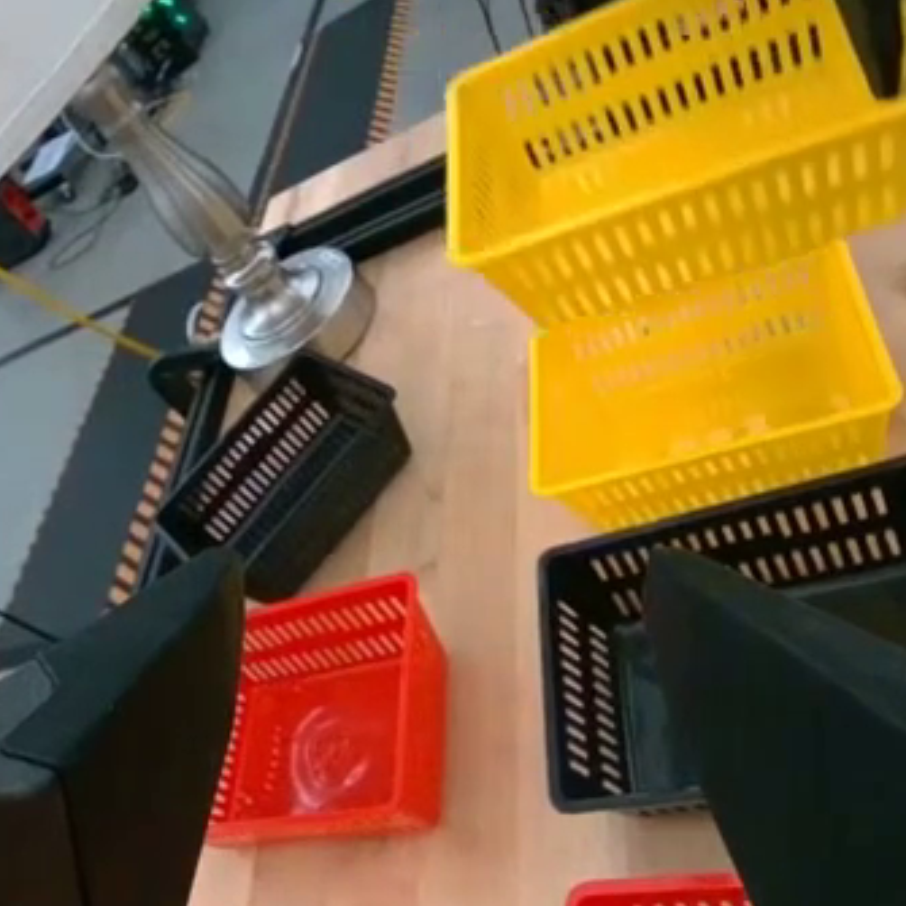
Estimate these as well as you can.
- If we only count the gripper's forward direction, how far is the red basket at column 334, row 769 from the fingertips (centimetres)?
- Roughly 25.8 cm.
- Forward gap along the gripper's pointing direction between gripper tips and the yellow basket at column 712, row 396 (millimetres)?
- Roughly 329 mm.
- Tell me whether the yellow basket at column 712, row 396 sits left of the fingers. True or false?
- False.
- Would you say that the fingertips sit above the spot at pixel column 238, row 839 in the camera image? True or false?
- True.
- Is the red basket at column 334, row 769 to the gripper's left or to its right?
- Left.
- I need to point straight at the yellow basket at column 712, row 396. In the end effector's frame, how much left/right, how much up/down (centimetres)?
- Right by 16.7 cm, then down by 7.3 cm.
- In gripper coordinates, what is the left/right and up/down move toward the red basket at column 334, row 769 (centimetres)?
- Left by 2.5 cm, then down by 24.6 cm.
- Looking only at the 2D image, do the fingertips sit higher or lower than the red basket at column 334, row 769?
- Higher.
